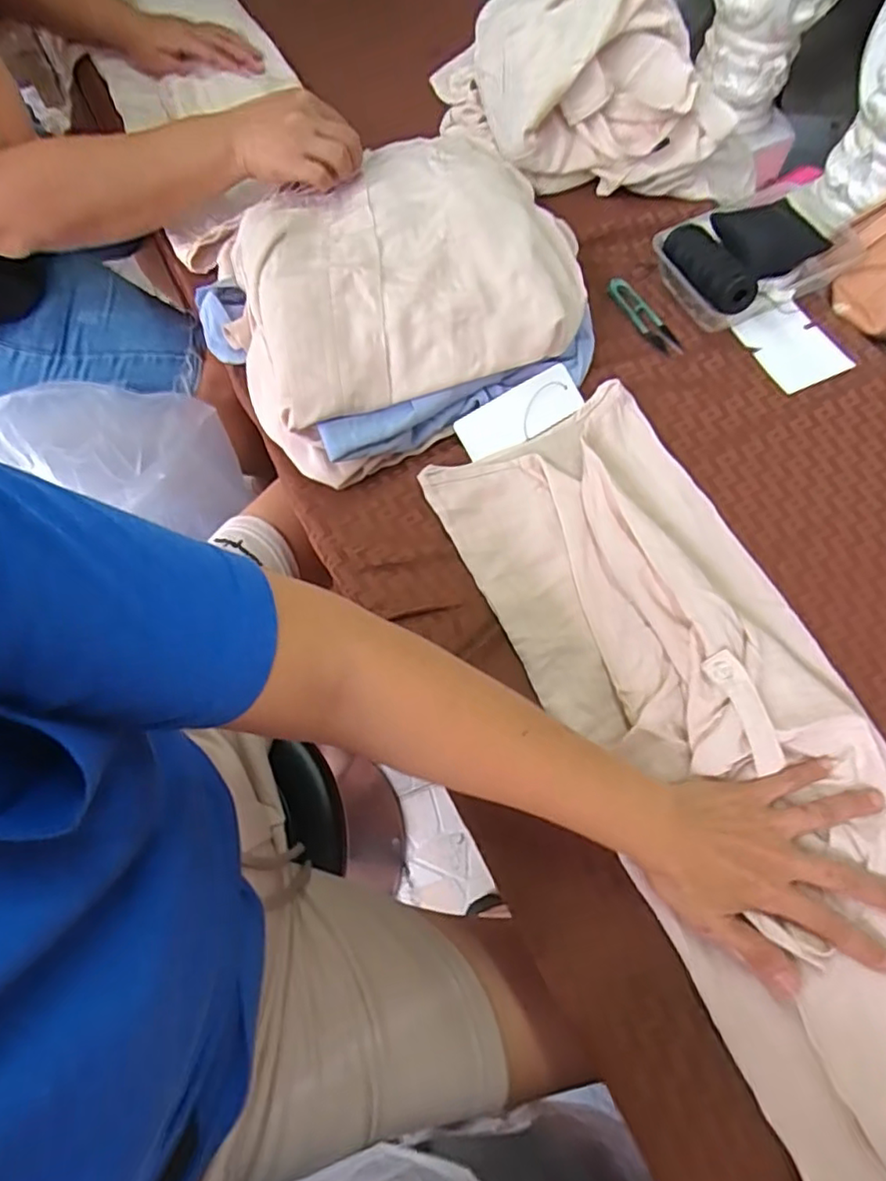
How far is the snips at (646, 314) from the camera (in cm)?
60.3
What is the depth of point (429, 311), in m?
0.53
